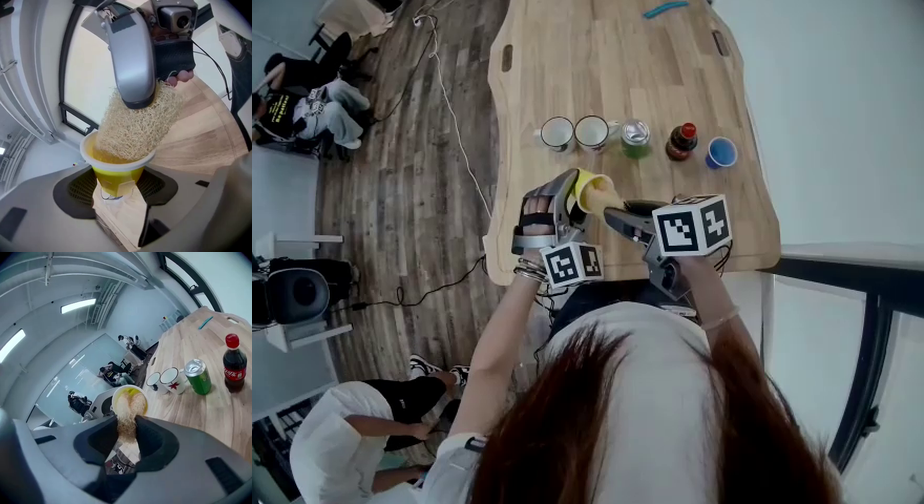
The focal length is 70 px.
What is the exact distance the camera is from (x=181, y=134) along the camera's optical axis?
218mm

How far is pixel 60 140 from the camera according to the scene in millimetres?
2053

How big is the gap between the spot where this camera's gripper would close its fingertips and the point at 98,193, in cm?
44.6

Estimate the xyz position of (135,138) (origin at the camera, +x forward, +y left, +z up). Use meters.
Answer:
(0.074, -0.009, -0.012)

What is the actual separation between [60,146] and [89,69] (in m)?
2.934

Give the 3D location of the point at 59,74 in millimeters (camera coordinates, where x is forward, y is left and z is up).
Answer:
(690, 921, 754)

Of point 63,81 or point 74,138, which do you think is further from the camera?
point 74,138

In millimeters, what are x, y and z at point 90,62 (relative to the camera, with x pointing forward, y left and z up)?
(643, 381, 731)

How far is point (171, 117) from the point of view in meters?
0.066

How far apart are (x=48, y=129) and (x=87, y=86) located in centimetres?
237.1

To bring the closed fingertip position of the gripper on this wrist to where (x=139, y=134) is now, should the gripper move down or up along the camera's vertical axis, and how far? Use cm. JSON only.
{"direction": "up", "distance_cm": 4.6}

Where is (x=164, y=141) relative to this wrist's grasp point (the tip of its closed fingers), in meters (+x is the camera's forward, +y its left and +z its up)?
(0.145, -0.146, 0.000)

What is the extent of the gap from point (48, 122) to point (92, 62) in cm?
186.7

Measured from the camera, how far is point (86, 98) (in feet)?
3.552

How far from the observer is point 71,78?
808 mm

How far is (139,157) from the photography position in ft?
0.211

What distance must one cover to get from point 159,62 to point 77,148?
9.791ft

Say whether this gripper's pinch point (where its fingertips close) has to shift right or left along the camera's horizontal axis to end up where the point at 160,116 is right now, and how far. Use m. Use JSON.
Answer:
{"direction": "right", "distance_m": 0.040}

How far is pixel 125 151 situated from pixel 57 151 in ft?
10.974

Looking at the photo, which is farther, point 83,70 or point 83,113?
point 83,113

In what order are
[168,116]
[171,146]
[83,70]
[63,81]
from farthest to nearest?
[63,81]
[83,70]
[171,146]
[168,116]

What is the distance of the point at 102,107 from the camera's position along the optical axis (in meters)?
1.194

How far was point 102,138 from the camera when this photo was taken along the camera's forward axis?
64 millimetres

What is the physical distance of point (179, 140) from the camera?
0.697 feet

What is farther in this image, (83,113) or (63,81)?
(83,113)

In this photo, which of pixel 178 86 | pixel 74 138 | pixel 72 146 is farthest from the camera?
pixel 72 146

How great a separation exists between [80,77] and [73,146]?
94.13 inches
